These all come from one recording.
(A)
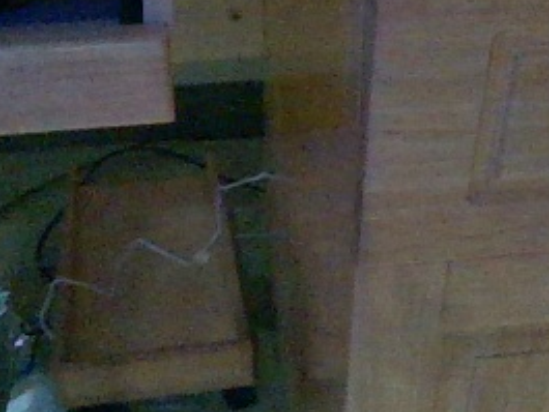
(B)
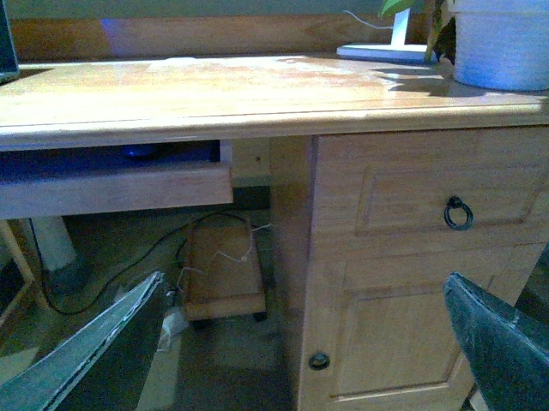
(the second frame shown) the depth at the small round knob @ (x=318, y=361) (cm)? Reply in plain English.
The depth is 64.4 cm.

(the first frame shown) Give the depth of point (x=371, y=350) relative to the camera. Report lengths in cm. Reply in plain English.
Maybe 55.8 cm.

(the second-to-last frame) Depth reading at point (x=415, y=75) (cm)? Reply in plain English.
42.6 cm, roughly.

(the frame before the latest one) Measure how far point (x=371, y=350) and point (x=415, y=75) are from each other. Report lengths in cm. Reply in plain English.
Around 21.0 cm.

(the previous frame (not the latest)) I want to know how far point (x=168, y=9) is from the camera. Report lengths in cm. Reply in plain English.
Point (x=168, y=9) sits about 39.7 cm away.

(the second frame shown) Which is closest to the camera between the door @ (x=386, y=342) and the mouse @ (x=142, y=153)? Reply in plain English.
It's the mouse.

